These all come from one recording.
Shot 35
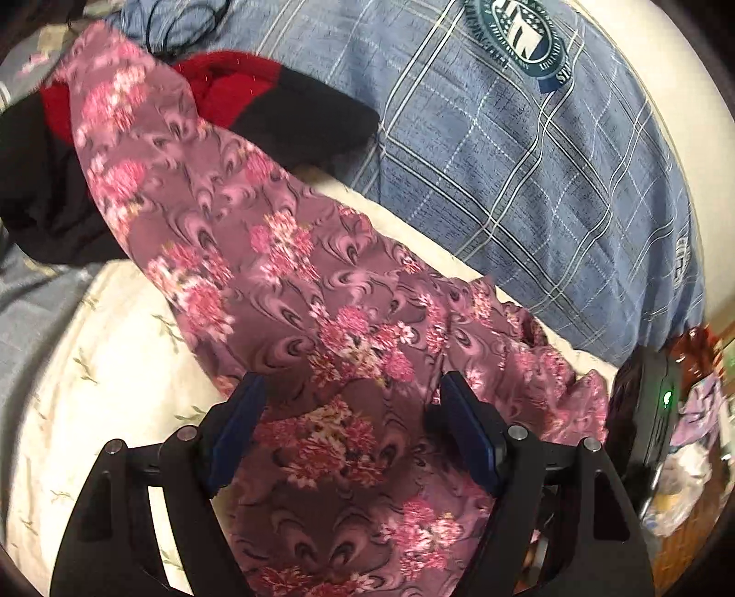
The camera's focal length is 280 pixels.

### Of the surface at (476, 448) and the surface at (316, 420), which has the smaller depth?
The surface at (476, 448)

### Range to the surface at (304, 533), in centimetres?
About 9.5cm

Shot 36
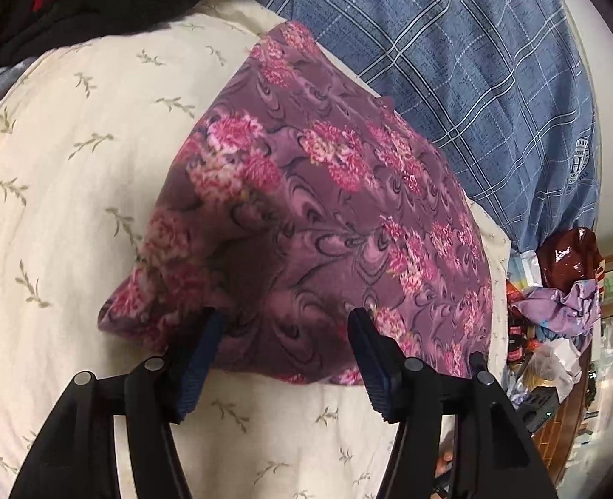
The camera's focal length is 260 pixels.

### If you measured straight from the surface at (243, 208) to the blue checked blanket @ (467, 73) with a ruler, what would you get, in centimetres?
About 34.4cm

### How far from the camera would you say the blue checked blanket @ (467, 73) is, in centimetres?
About 23.4cm

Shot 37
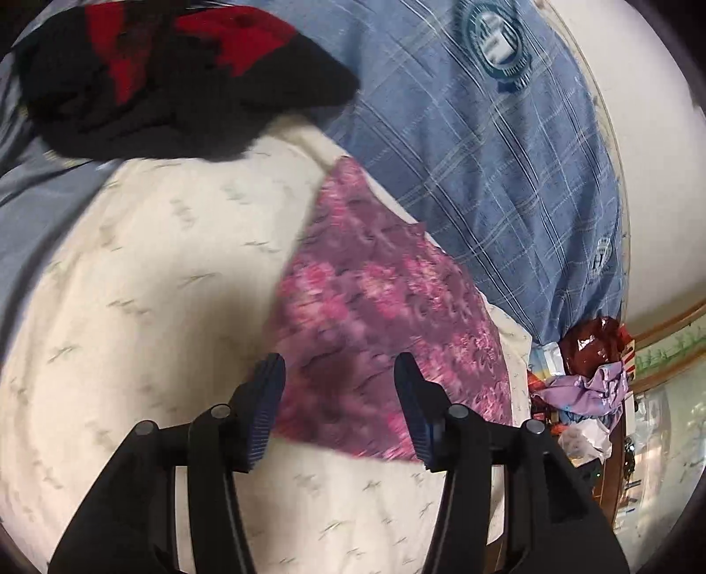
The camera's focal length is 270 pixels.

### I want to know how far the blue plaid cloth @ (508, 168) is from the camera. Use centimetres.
About 31.2cm

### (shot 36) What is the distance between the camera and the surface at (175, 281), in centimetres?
About 9.2cm

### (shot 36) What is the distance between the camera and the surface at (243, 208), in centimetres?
About 11.5cm

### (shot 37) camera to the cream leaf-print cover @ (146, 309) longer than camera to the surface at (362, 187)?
No

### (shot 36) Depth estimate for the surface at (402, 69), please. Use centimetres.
About 24.2cm

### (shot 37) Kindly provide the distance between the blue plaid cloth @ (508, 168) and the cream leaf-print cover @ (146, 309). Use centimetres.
About 44.1cm

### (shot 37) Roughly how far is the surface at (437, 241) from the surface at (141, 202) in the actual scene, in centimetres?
About 38.3cm

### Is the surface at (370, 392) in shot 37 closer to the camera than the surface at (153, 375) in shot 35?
No

